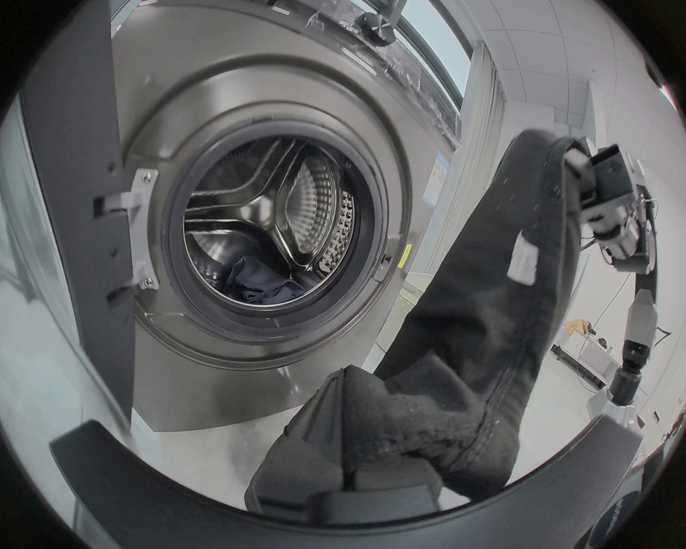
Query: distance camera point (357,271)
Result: 35.3 centimetres
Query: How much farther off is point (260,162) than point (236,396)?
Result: 10.1 centimetres
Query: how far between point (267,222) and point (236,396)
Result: 42.2 centimetres
